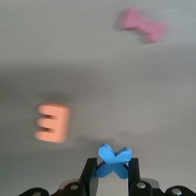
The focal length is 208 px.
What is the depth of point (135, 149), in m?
0.194
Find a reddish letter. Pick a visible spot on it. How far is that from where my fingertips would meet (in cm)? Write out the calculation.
Where the fingertips would meet: at (112, 169), depth ~ 16.4 cm
Reddish letter: at (54, 123), depth ~ 17.3 cm
Forward = object depth - fingertip depth = 17.3 - 16.4 = 0.9 cm
Right of the fingertips ~ -4.8 cm
Down from the fingertips ~ -3.5 cm
Distance = sqrt(forward**2 + right**2 + down**2) = sqrt(0.9**2 + (-4.8)**2 + (-3.5)**2) = 6.0 cm
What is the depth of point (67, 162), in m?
0.190
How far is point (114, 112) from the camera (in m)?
0.184
